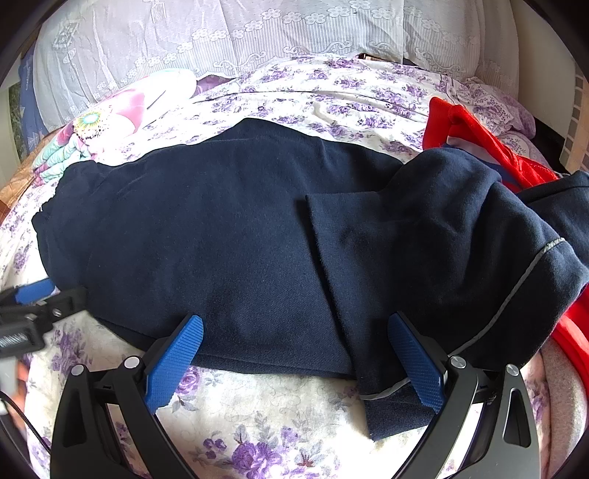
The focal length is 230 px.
Query: Please report the distance between the lens and the spot at [307, 61].
Result: About 15.6 inches.
Query: How far is the spot at [219, 139] away from the spot at [215, 72]?
Result: 20.5 inches
Query: Distance of the spot at [257, 276] from the lens?
Result: I'd say 4.8 inches.
Query: Does the spot at [249, 386] sit beyond the 2 inches mark from the camera?
Result: yes
Query: I'm wondering how far the spot at [249, 386] is from the spot at [307, 61].
Result: My estimate is 23.4 inches.
